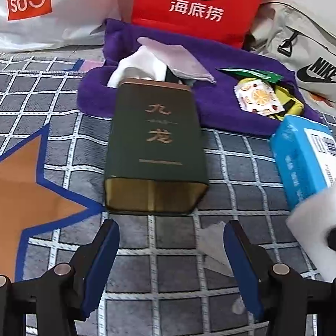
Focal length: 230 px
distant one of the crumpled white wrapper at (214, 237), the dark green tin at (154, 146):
the crumpled white wrapper
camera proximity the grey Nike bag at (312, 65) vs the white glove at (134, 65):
the white glove
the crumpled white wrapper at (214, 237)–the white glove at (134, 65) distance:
8 inches
